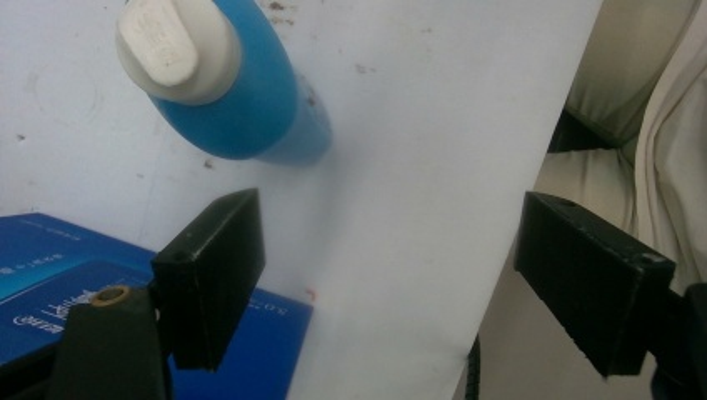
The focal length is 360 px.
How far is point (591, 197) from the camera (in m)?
0.414
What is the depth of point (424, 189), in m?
0.295
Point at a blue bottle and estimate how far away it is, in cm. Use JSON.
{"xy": [202, 54], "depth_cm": 9.8}
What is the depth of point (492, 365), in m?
0.429
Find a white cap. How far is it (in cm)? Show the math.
Position in the image: (177, 44)
Opposite edges: (119, 52), (239, 52)
Apparent span = 239 - 119 = 120 px
Actual span ≈ 3.2 cm
Depth = focal length · actual span / apparent span = 360 · 3.2 / 120 = 9.6 cm
